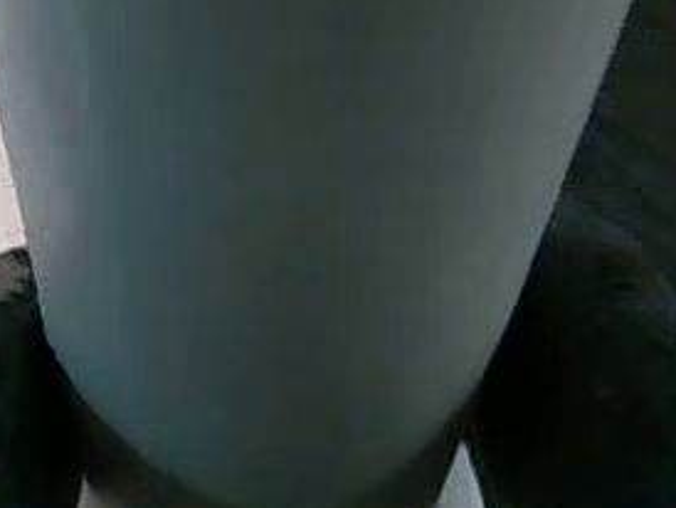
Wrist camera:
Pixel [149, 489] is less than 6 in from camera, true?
yes
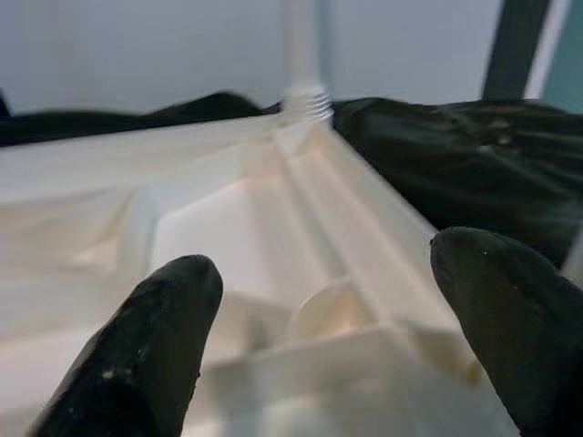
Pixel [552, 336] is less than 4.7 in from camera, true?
yes
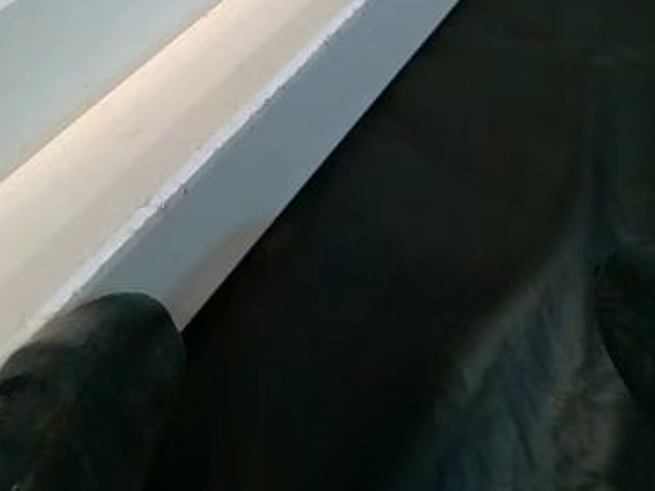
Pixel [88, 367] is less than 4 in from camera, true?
yes
